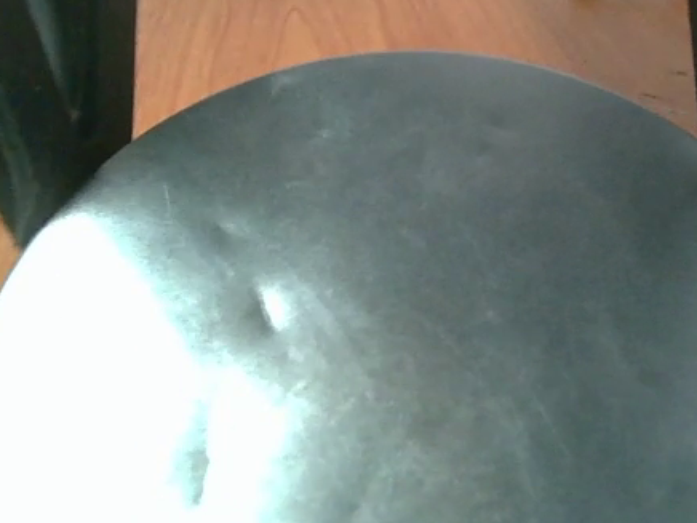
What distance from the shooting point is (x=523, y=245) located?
61mm

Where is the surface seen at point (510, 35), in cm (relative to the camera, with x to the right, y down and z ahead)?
(6.4, -9.0, 23.9)

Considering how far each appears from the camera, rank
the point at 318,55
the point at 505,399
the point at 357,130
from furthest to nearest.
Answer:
the point at 318,55 > the point at 357,130 > the point at 505,399

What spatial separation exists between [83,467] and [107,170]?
3.5 cm

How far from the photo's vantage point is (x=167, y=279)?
63mm

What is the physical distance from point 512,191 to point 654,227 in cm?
1.5

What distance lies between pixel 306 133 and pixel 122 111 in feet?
0.09

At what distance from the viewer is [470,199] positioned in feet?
0.22

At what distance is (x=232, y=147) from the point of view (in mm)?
74

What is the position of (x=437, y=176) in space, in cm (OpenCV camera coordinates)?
(1.0, -0.9, 6.8)

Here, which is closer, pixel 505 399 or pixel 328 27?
pixel 505 399

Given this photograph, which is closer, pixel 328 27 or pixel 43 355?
pixel 43 355

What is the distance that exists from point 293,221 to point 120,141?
3.2 cm

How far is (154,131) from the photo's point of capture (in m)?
0.08

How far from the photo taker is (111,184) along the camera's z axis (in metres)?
0.07

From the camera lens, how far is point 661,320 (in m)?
0.05

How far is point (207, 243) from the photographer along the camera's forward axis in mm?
65

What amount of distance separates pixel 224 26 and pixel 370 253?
8.41 inches

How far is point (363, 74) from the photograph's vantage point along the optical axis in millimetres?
80

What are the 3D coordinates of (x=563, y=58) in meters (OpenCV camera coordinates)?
(0.081, -0.077, 0.226)

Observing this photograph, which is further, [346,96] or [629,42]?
[629,42]

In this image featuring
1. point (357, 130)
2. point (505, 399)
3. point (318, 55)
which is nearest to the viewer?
point (505, 399)

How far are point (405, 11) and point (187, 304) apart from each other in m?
0.23
